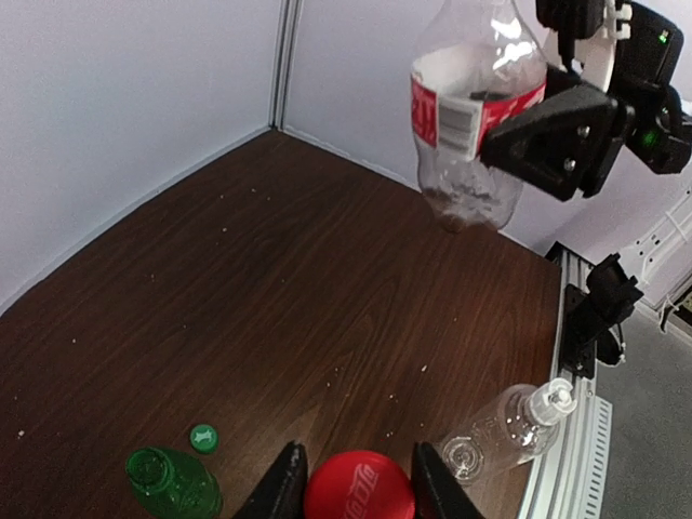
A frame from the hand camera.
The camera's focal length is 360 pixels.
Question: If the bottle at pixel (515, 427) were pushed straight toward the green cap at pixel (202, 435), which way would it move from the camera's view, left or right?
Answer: Left

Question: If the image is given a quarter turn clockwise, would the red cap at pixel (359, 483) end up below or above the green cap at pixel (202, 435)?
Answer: Below

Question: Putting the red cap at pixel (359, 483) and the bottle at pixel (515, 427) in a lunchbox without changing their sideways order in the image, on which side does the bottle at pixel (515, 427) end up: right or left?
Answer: Right

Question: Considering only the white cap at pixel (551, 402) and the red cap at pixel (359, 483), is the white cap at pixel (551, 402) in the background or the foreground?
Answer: The background

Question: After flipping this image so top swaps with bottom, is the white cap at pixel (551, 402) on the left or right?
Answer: Right

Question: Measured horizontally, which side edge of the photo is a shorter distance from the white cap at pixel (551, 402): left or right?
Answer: Right

